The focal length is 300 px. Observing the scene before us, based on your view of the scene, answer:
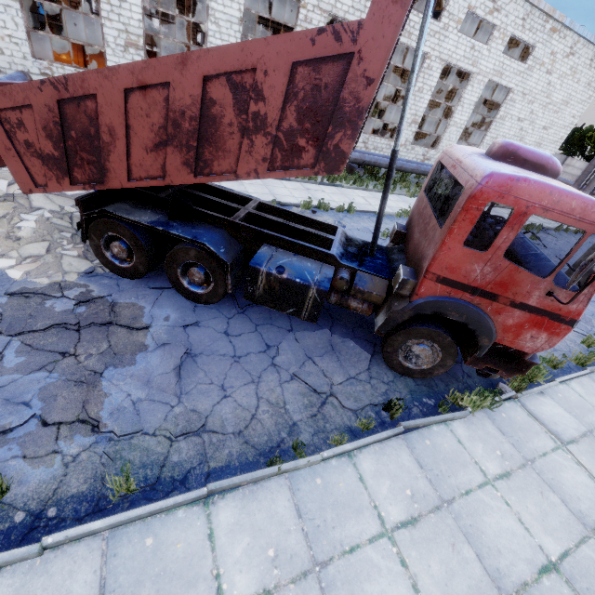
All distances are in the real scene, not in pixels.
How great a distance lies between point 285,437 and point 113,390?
253 centimetres

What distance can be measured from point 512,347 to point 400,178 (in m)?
17.1

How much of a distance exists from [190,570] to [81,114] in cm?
581

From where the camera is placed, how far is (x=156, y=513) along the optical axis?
3.24 metres

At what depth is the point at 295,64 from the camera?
3346 mm

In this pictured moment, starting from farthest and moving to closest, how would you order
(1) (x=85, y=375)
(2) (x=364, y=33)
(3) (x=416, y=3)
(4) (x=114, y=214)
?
1. (3) (x=416, y=3)
2. (4) (x=114, y=214)
3. (1) (x=85, y=375)
4. (2) (x=364, y=33)

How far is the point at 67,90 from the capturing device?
404 cm

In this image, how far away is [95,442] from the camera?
144 inches

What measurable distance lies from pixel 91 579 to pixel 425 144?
37.4m

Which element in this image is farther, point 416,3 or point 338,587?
point 416,3

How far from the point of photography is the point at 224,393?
4.59 m

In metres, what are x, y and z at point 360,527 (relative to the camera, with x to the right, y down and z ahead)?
(0.76, 2.80, 3.62)

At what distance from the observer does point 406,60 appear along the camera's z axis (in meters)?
32.9

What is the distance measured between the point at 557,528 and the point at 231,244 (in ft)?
21.6

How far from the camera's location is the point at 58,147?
14.9 feet

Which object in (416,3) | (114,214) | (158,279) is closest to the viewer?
(114,214)

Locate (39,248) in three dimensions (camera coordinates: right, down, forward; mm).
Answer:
(-5102, -965, 5883)

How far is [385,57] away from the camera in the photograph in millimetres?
3113

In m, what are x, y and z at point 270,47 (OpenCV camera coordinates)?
(-0.30, -2.76, 3.29)

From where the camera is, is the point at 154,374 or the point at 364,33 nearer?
the point at 364,33

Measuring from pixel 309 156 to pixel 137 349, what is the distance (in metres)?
3.96

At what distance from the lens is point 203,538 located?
3.19m

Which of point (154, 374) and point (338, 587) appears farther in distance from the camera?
point (154, 374)
